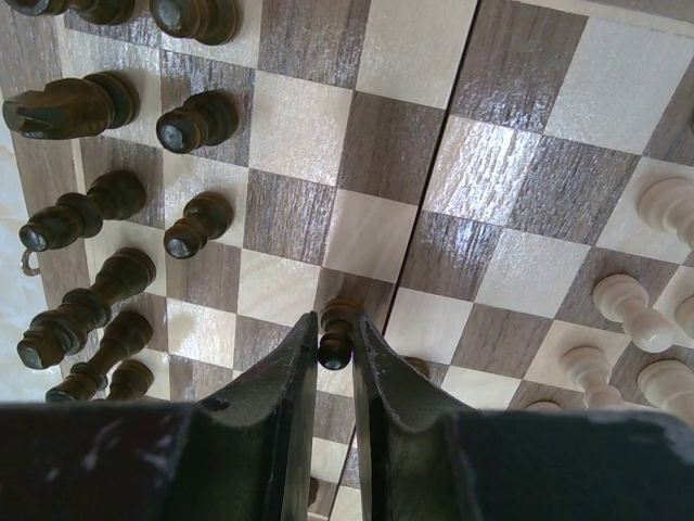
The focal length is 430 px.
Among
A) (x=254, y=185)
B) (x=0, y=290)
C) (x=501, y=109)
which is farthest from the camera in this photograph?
(x=0, y=290)

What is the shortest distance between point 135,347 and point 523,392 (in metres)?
0.16

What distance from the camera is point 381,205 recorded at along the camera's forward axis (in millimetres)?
141

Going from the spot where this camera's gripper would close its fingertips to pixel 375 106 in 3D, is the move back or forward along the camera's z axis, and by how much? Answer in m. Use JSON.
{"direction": "back", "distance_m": 0.023}

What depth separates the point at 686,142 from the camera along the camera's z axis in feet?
0.40

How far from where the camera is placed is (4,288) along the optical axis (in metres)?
0.21

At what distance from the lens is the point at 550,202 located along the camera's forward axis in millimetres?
134

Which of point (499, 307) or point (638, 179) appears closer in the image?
point (638, 179)

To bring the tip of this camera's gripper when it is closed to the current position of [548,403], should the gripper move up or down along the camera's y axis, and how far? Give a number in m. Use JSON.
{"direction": "down", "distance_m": 0.037}

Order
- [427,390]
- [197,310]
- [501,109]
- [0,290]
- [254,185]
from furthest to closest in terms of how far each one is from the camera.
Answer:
1. [0,290]
2. [197,310]
3. [254,185]
4. [501,109]
5. [427,390]

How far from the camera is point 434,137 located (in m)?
0.13

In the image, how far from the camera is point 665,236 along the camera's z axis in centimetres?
13.5

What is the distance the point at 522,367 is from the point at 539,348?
0.035 feet

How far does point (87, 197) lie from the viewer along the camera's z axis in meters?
0.13

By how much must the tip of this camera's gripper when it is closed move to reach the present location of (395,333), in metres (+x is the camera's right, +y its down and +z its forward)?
(0.023, 0.007, 0.016)

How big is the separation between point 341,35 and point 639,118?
0.288ft

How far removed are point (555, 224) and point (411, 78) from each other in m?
0.07

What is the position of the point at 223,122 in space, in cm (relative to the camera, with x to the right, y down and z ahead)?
(-3.7, -4.3, 12.7)

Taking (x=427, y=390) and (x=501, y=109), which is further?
(x=501, y=109)

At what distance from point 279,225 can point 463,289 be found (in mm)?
69

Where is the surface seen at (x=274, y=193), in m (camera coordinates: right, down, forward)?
(-0.024, -0.024, 0.144)

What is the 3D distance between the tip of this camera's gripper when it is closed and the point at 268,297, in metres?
0.03

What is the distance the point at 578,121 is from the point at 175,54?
4.75 inches

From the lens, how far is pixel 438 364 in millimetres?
170

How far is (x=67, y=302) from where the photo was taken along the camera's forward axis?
136 mm

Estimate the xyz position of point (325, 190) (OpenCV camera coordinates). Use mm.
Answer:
(-7, -24, 141)
